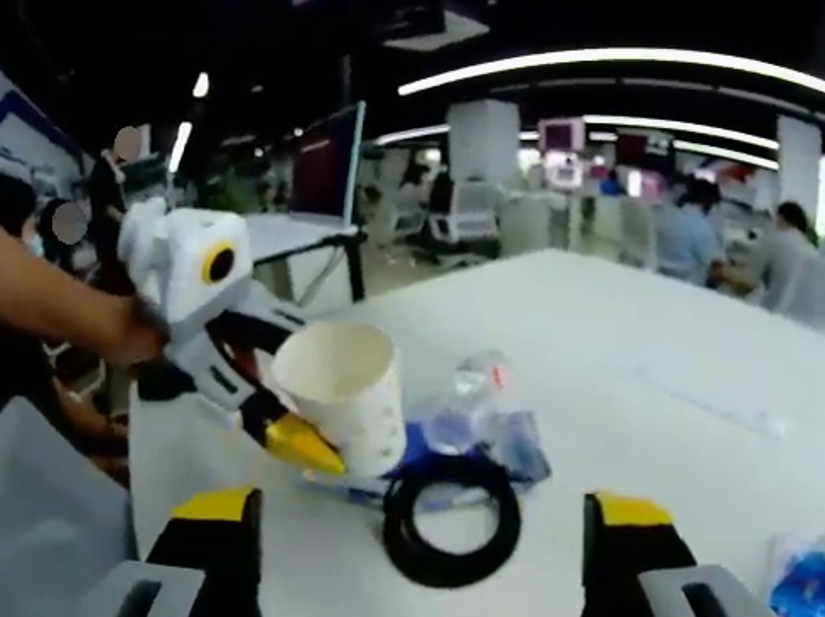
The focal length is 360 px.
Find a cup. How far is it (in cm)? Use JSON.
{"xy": [334, 366], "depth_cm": 20.6}
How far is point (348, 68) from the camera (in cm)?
63.5
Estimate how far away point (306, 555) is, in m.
0.224
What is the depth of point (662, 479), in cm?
25.5
